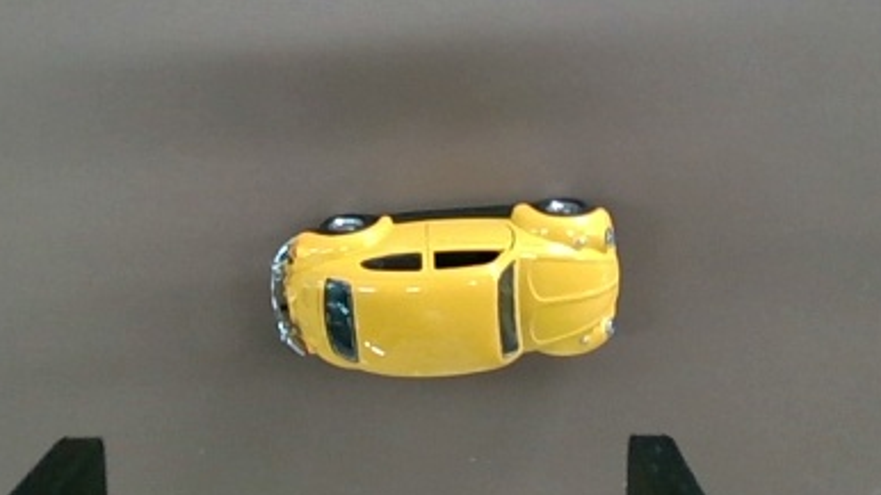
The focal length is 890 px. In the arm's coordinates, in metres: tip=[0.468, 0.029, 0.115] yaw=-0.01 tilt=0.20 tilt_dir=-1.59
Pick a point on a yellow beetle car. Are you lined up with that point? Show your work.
Yellow beetle car: pixel (425, 290)
Spot straight below the gripper: (392, 199)
Error right in the picture ≈ 0.010 m
Error up in the picture ≈ -0.014 m
Picture right, in the arm's axes = (cos(yaw), sin(yaw)) = (cos(-0.01), sin(-0.01)) = (1.000, -0.010)
Picture up, in the arm's axes = (-sin(yaw), cos(yaw)) = (0.010, 1.000)
Move = error right × picture right + error up × picture up = 0.010 × (1.000, -0.010) + (-0.014) × (0.010, 1.000) = (0.010, -0.014) m
New position = tip + move = (0.468, 0.029) + (0.010, -0.014) = (0.478, 0.015) m
Distance to move = √(0.010² + (-0.014)²) = 0.017 m
Lined up (within 0.02 m)? 0.017 < 0.02, so yes
